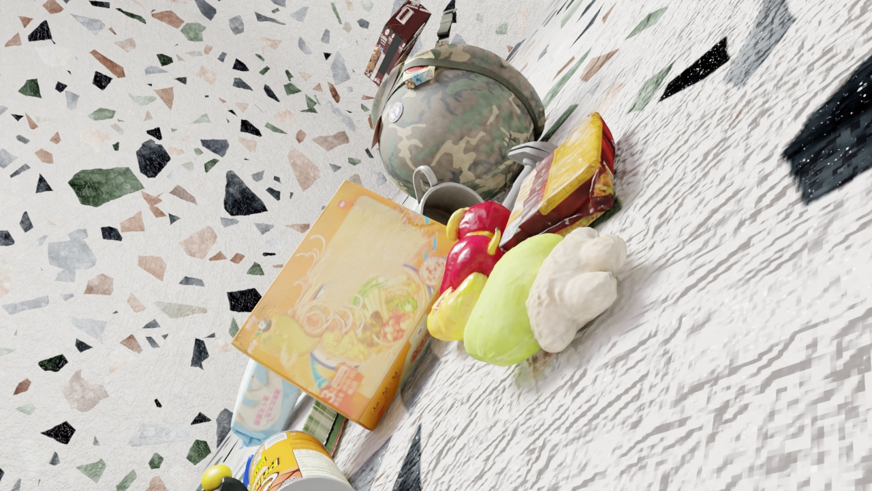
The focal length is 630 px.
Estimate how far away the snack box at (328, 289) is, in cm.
60.3
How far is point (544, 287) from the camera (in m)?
0.333
